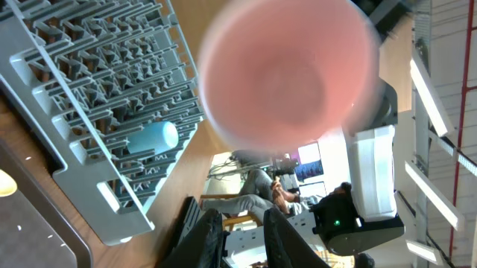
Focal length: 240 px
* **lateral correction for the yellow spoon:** Left.
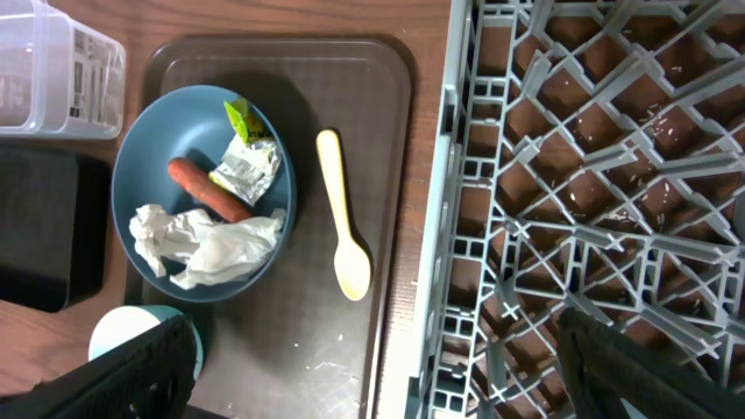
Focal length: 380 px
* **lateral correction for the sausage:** Left.
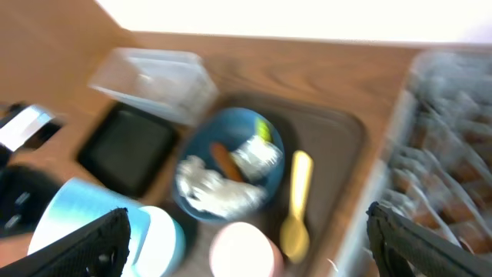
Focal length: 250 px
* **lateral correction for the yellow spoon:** Right.
